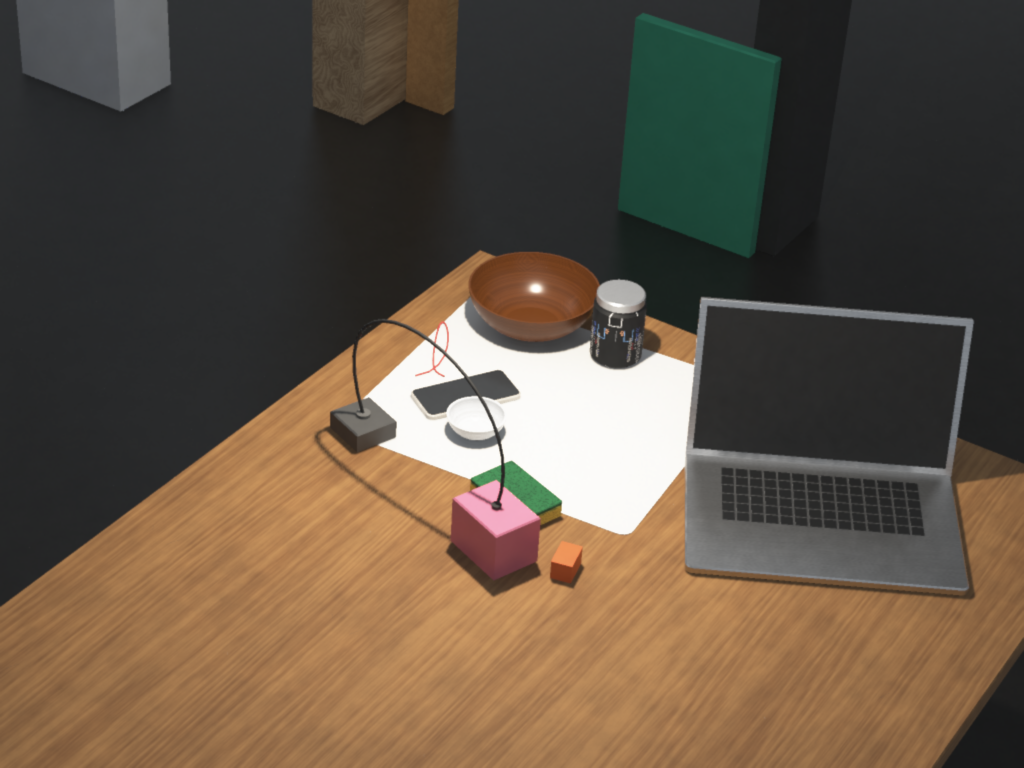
Query: Find the depth of pixel x=538, y=246.
(A) 501 cm
(B) 1191 cm
(C) 773 cm
(D) 1837 cm
Result: A
Query: What's the camera depth reading for the phone located at x=459, y=389?
(A) 303 cm
(B) 472 cm
(C) 738 cm
(D) 194 cm
Result: A
Query: depth of the bowl located at x=533, y=295
(A) 181 cm
(B) 323 cm
(C) 57 cm
(D) 101 cm
Result: B
Query: Please tell me the depth of the jar located at x=618, y=324 as seen from the camera.
(A) 305 cm
(B) 192 cm
Result: A
